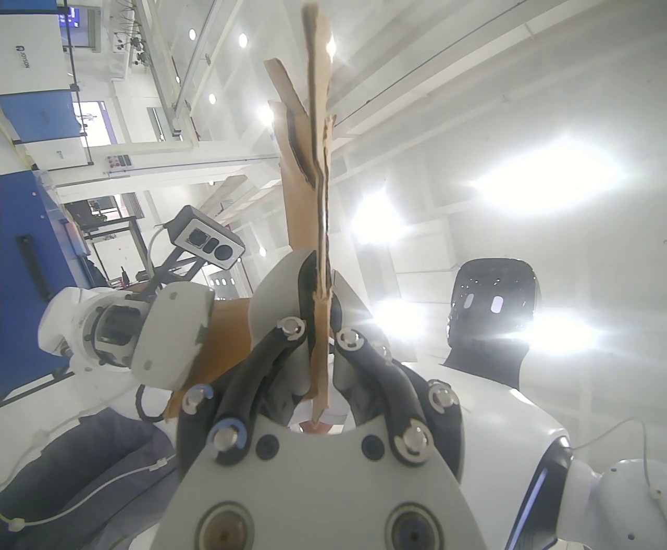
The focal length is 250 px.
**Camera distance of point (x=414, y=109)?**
187.5 inches.

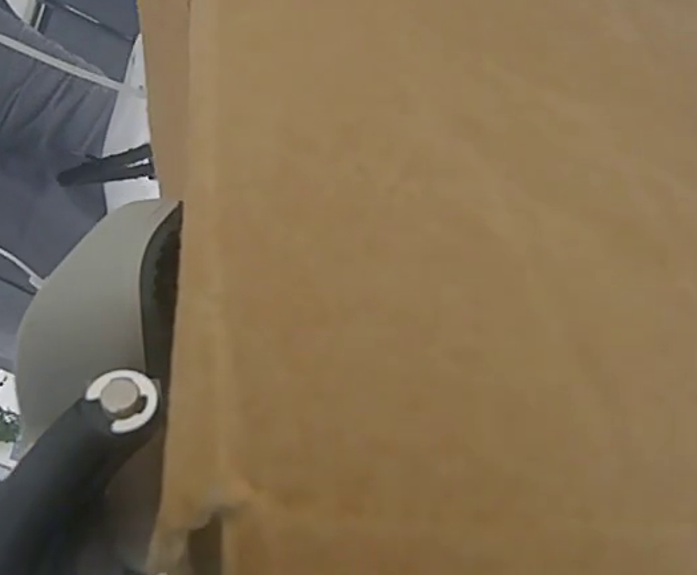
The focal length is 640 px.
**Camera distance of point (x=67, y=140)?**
31.1 inches.

